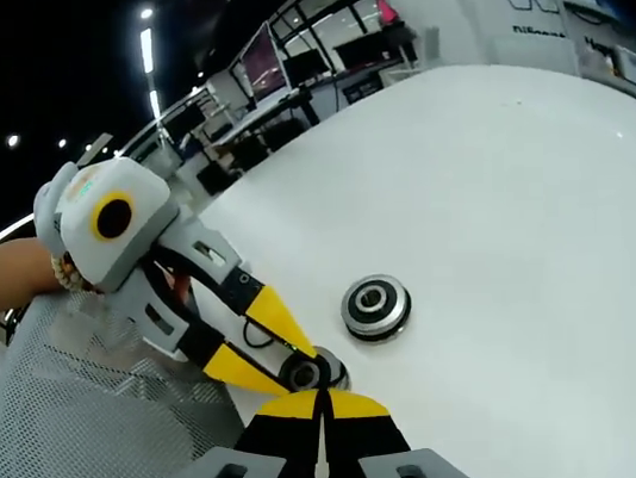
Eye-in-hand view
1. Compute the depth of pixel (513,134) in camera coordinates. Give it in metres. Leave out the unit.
0.222
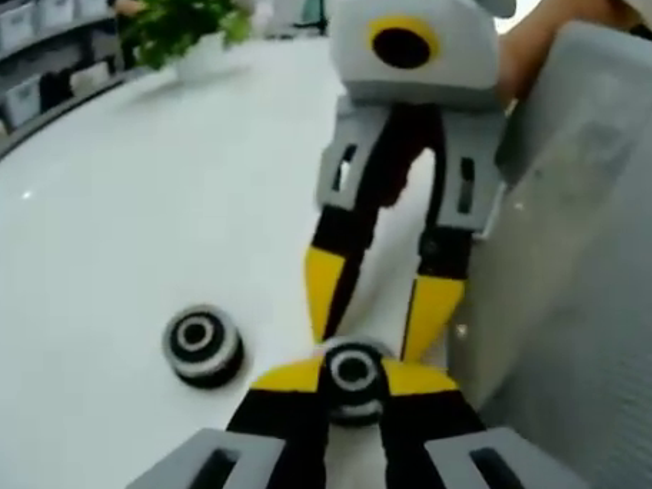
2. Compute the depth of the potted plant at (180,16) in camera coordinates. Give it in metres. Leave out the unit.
0.506
